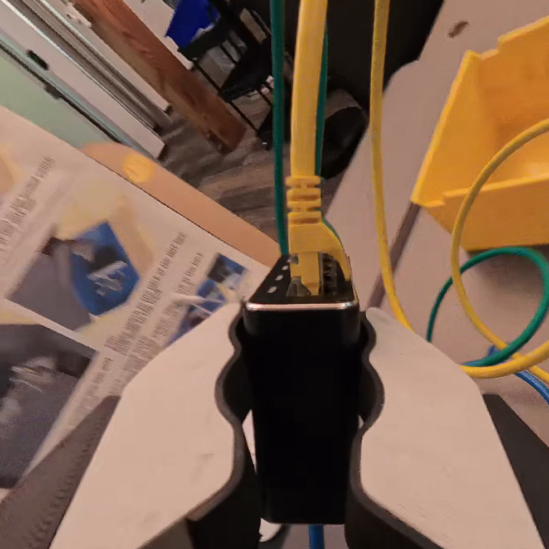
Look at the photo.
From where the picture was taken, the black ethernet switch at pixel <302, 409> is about 11 centimeters away.
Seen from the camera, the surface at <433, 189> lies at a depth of 47 centimeters.
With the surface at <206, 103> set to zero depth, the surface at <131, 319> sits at -272 centimeters.
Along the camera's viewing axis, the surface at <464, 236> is 47 centimeters out.
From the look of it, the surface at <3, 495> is 34 centimeters from the camera.
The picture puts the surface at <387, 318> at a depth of 12 centimeters.
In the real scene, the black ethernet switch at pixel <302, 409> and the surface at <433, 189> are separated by 41 centimeters, point to point.
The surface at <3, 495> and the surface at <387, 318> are 36 centimeters apart.
